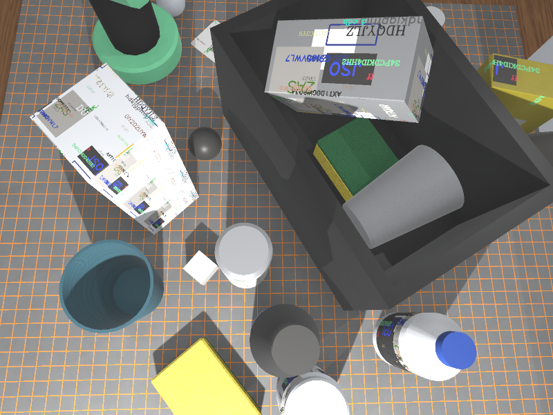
The camera sees the bottle @ [424, 344] at a depth of 36 cm.
Of the box @ [352, 66] and the block @ [201, 268], nearest the camera position is the box.
The distance between the camera and the spot at [263, 267] comes out to 36 cm.
In camera coordinates, the cup @ [405, 197] has a depth of 41 cm.
The distance between the camera and the spot at [22, 181] comes out to 50 cm.
From the look of it, the spot at [393, 237] is 43 cm from the camera.
The spot at [325, 57] lies at roughly 33 cm from the camera.
The direct distance between the cup @ [405, 197] and the bottle @ [424, 344] works out to 14 cm.
